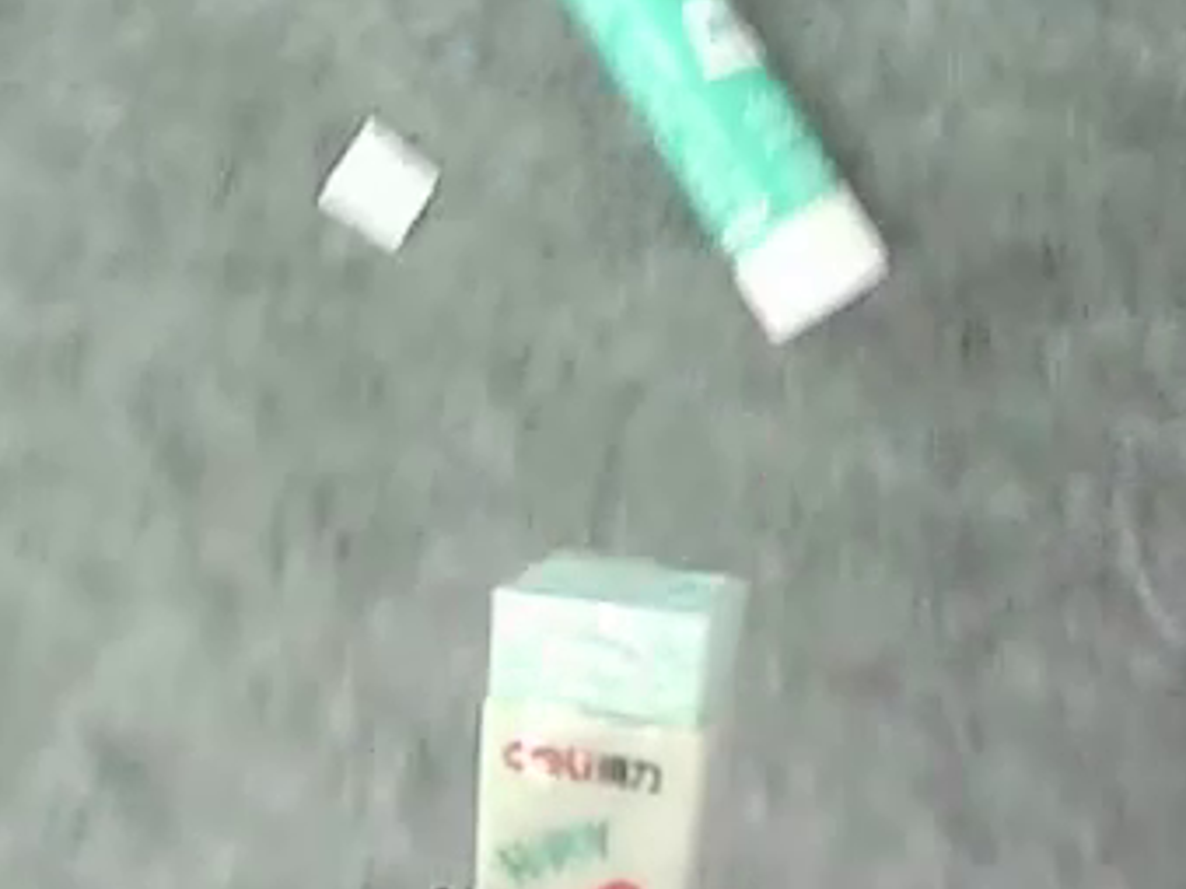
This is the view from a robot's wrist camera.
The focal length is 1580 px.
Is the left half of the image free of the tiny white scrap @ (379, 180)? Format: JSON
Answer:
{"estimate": "no"}
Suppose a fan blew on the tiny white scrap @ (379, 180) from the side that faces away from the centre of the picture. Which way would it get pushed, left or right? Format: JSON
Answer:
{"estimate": "right"}
